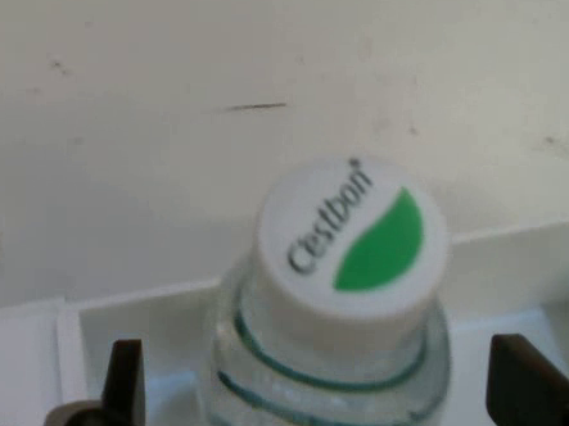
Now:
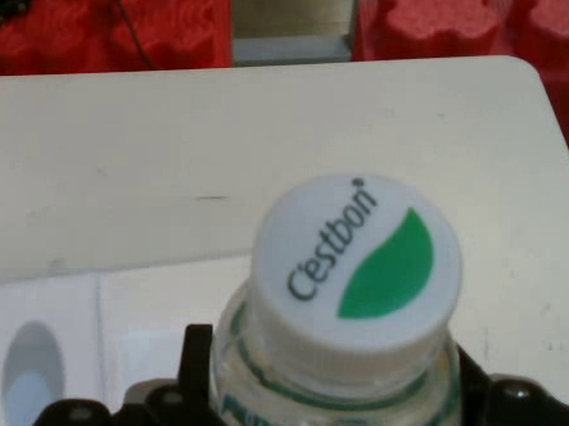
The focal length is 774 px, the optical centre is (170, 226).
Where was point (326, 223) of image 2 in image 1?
moved
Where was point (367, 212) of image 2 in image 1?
moved
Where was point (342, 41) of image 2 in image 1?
out of view
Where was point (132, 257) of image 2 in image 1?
[121, 224]
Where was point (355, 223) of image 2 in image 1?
moved
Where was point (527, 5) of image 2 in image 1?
out of view
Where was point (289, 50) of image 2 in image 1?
out of view
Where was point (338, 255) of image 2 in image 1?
moved
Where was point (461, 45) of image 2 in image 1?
out of view
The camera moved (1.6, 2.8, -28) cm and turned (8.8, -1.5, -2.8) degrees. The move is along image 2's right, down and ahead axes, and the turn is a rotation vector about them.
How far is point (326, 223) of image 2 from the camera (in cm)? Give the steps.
In image 1: it moved, so can't triangulate
Depth ~ 13.7 cm
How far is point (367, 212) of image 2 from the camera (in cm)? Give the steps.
In image 1: it moved, so can't triangulate
Depth ~ 13.7 cm
